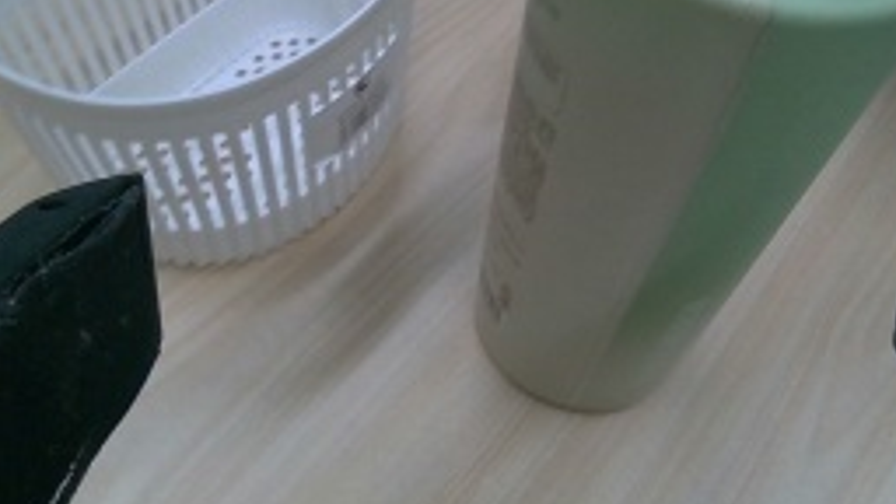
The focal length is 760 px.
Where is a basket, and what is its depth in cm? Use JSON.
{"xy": [190, 5], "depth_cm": 32.3}
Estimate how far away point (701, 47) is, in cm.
13.3
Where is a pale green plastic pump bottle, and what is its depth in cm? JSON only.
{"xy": [694, 92], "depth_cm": 14.1}
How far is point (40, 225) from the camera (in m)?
0.075
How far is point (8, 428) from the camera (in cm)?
6.3
